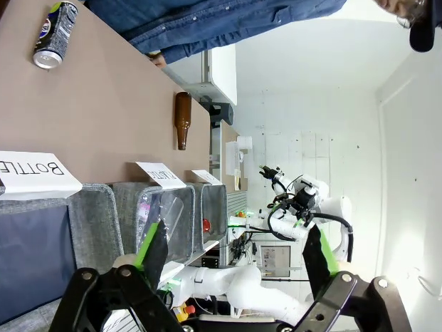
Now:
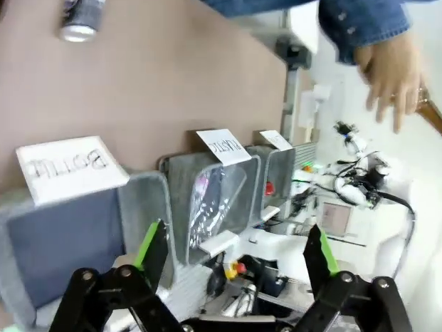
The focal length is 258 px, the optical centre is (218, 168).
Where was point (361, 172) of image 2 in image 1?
[289, 195]
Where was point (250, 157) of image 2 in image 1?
[185, 185]
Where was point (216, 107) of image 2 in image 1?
[150, 144]
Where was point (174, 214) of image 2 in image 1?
[121, 234]
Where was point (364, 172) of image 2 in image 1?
[292, 195]
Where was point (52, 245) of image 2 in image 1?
[10, 255]
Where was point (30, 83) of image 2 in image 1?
[3, 95]
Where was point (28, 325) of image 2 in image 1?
out of view
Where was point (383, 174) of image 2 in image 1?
[311, 194]
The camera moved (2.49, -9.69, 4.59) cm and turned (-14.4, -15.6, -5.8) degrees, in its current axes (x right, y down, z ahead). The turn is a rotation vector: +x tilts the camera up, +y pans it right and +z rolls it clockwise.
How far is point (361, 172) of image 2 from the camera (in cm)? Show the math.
Same point in image 1: (289, 195)
Lens distortion: too large to triangulate
Depth ≈ 77.3 cm
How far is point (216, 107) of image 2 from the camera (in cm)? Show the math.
Same point in image 1: (150, 144)
Lens distortion: small
Without the rotation = (150, 144) rotated by (14.4, 15.6, 5.8) degrees = (226, 74)
Shift in y = 74 - 107 = -33 px
Pixels from centre = 74 - 168 = -94 px
Depth = (focal length · move down - pixels from centre · move ahead) / shift = (258 · (-9.69) - (-94) · 4.59) / (-33) = (-2500.02 - (-431.46)) / (-33) = -2068.56 / (-33) = 62.7 cm
